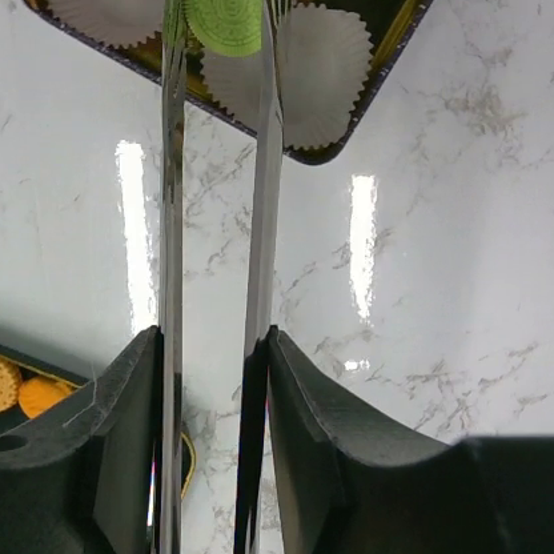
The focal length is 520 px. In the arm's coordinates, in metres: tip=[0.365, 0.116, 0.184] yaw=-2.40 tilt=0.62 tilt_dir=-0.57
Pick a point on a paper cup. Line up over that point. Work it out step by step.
Paper cup: at (329, 47)
Where the gripper would land: (265, 230)
Gap right in the picture ≈ 0.032 m
Gap up in the picture ≈ 0.097 m
Picture right, in the arm's axes = (cos(yaw), sin(yaw)) = (cos(-2.40), sin(-2.40)) = (-0.737, -0.675)
Picture up, in the arm's axes = (-sin(yaw), cos(yaw)) = (0.675, -0.737)
Move = gap right · picture right + gap up · picture up = 0.032 · (-0.737, -0.675) + 0.097 · (0.675, -0.737) = (0.042, -0.093) m
Target = tip + move = (0.365, 0.116) + (0.042, -0.093) = (0.407, 0.023) m
Length of the move = √(0.042² + (-0.093)²) = 0.102 m
Lined up before the move (within 0.02 m)? 0.102 ≥ 0.02, so no
